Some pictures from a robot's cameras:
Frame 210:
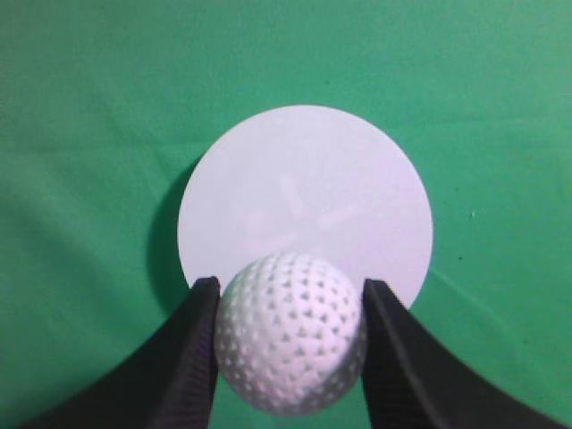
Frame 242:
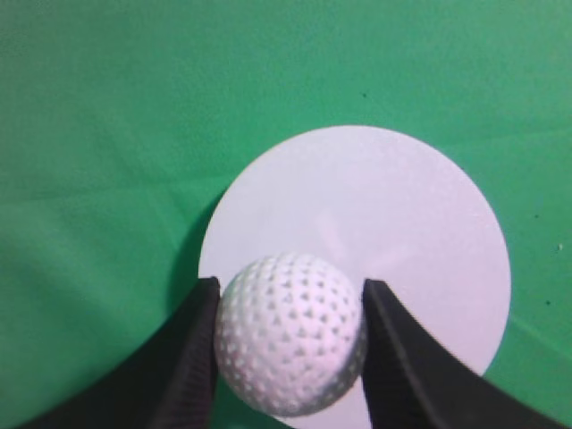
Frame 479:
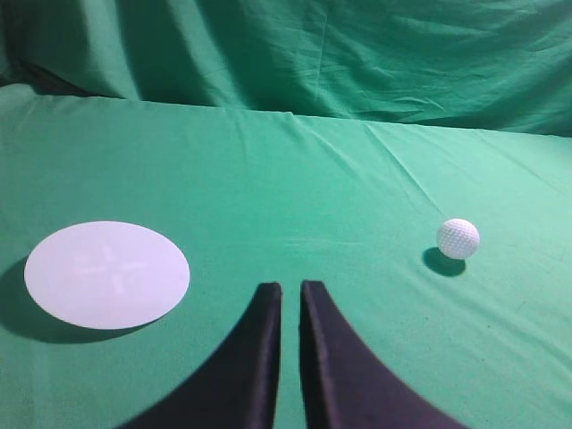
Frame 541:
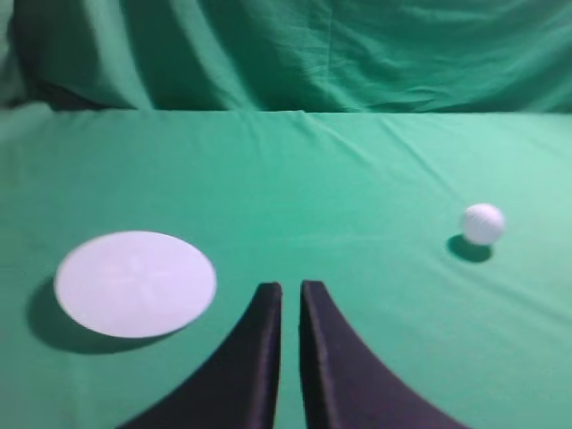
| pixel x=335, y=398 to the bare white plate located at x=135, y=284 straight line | 11.9 inches |
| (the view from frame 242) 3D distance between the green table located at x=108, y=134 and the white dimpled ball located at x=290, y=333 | 6.1 inches |
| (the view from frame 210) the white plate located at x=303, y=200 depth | 8.5 inches |
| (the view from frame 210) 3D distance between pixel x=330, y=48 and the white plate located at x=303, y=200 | 3.2 inches |
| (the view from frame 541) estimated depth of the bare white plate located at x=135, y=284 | 13.5 inches |
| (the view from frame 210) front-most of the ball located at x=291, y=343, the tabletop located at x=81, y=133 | The ball |
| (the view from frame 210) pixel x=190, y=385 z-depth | 3.2 inches |
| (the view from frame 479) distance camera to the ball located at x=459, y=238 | 16.6 inches |
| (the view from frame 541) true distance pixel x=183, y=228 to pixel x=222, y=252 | 2.0 inches |
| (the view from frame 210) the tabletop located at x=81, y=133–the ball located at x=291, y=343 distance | 7.5 inches |
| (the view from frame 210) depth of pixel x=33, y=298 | 9.0 inches |
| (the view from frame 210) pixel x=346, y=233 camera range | 8.5 inches |
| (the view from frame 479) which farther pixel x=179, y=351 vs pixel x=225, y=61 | Pixel x=225, y=61 |
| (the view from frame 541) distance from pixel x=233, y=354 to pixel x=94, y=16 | 25.1 inches |
